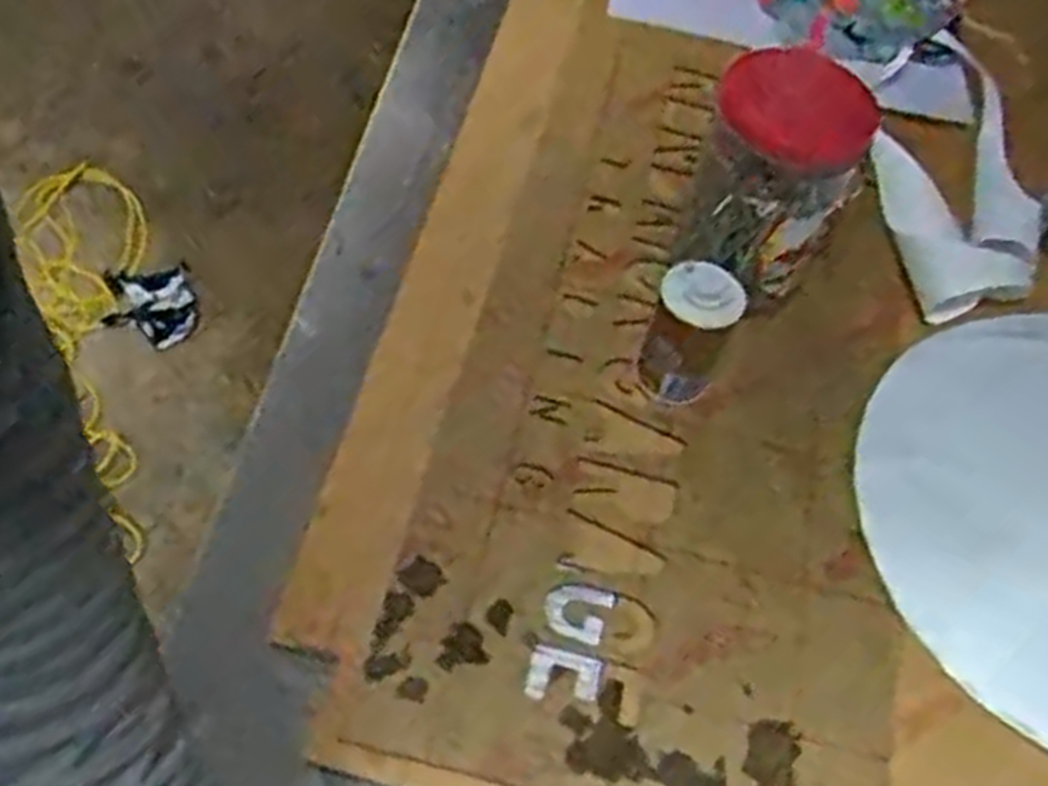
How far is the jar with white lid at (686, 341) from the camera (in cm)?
74.1
